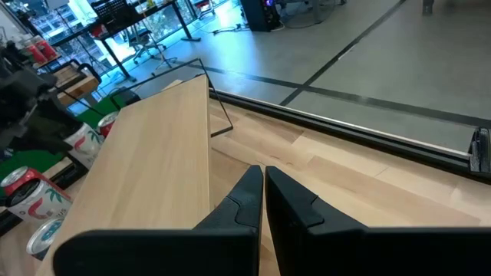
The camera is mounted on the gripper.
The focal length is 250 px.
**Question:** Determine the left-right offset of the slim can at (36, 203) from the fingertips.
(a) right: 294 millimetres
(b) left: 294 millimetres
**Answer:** b

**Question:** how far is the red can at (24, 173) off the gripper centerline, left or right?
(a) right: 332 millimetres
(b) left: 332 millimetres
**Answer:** b

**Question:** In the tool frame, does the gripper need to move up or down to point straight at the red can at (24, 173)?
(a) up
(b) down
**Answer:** b

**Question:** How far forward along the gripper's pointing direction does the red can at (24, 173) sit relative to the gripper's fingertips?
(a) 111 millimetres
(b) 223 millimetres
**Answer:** b

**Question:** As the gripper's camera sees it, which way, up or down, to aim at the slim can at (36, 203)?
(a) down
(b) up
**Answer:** a

